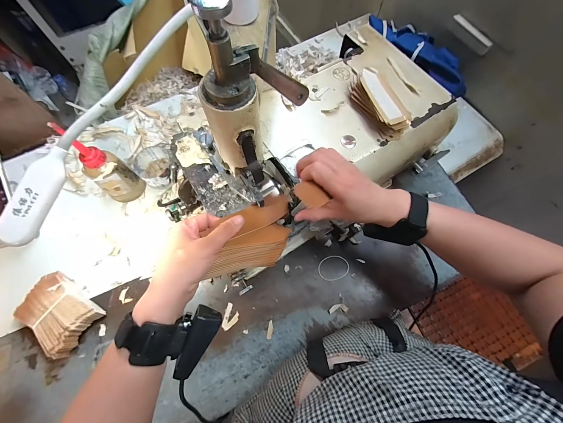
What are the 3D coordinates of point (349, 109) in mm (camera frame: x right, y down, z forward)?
(112, -168, 408)

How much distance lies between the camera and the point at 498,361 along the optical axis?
56.2 cm

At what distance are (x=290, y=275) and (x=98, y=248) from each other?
1.158ft

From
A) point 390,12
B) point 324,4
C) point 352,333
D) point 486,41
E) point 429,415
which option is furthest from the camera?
point 324,4

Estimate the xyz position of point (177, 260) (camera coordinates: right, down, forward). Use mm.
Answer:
(-105, 50, 251)

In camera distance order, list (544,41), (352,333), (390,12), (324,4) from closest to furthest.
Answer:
(352,333) → (544,41) → (390,12) → (324,4)

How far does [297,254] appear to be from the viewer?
0.462 m

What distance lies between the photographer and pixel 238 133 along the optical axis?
0.732 feet

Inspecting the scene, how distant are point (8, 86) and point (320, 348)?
5.444 ft

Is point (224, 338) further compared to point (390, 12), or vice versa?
point (390, 12)

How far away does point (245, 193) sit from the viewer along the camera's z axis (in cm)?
33.7

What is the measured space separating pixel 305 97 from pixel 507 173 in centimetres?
56.2

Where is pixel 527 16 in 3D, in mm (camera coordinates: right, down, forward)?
(428, -338, 430)

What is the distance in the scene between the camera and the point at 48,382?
375mm

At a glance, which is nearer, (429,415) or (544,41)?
(429,415)

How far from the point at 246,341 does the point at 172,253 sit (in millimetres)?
241

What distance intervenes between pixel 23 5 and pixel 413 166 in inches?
66.03

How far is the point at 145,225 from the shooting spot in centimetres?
46.8

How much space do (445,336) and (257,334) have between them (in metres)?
0.462

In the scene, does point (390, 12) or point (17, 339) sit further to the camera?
point (390, 12)

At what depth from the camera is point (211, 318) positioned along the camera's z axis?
0.886ft

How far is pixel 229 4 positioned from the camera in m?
0.149

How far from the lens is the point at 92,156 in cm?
38.5
